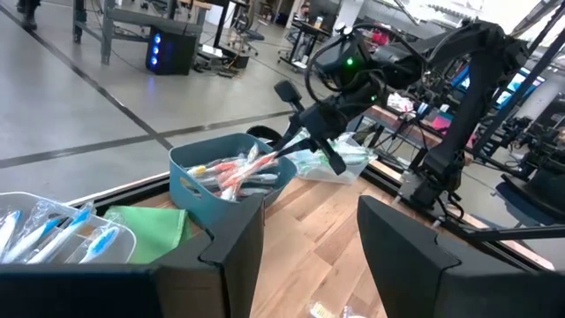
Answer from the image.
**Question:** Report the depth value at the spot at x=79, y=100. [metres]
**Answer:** 2.219 m.

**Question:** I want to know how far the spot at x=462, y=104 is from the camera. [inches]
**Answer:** 24.6 in.

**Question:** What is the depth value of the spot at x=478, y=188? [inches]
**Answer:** 137.2 in.

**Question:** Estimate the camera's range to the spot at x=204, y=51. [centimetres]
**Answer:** 409.0 cm.

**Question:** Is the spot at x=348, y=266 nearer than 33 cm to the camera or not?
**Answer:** No.

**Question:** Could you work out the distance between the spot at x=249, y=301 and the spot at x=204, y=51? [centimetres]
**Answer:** 446.6 cm.

